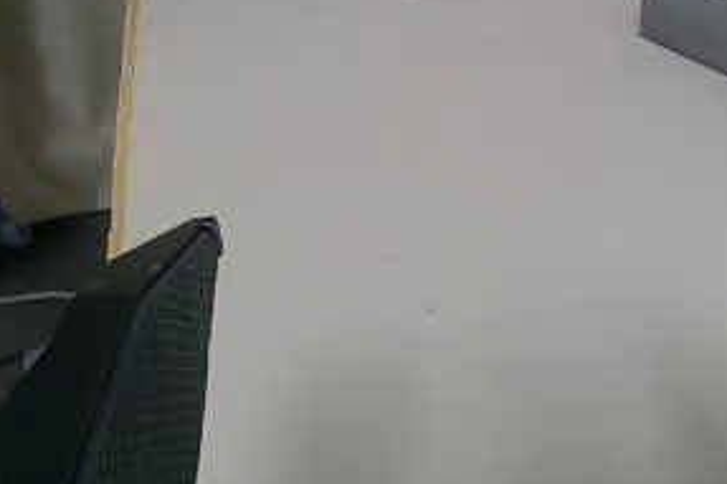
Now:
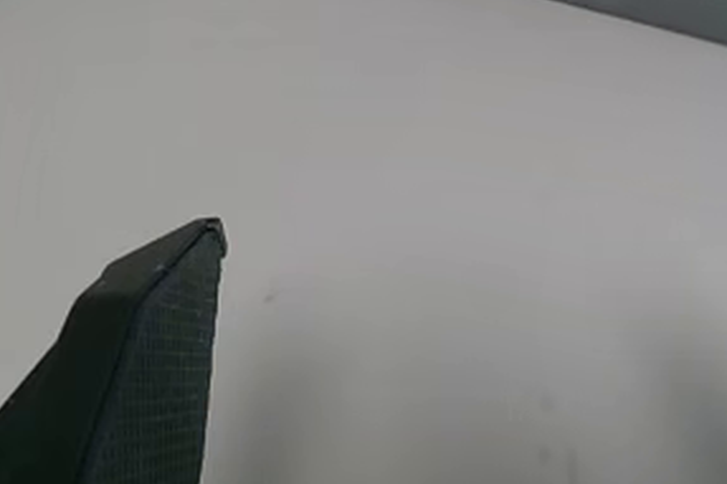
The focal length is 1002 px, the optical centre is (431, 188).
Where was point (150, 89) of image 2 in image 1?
[360, 104]
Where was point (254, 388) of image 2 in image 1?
[403, 385]
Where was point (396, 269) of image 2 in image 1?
[544, 307]
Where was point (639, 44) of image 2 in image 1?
out of view
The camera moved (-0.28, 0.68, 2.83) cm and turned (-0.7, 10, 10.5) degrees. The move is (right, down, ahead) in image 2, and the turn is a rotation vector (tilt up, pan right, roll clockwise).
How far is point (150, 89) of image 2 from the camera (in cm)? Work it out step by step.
Same point in image 1: (360, 104)
Lens distortion: small
With the camera's turn undone = (360, 104) rotated by (0.7, -10, -10.5) degrees = (165, 120)
Shift in y = 120 − 89 = 31 px
Pixels from centre = 120 − 188 = -68 px
Depth = (focal length × move down − pixels from centre × move ahead) ÷ shift = (1002 × 0.68 − (-68) × 2.83) ÷ 31 = (681.36 − (-192.44)) ÷ 31 = 873.8 ÷ 31 = 28.2 cm
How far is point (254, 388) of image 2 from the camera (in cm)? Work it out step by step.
Same point in image 1: (403, 385)
Lens distortion: small
With the camera's turn undone = (403, 385) rotated by (0.7, -10, -10.5) degrees = (263, 394)
Shift in x = 263 − 254 = 9 px, too small to triangulate
Depth ≈ 19.9 cm
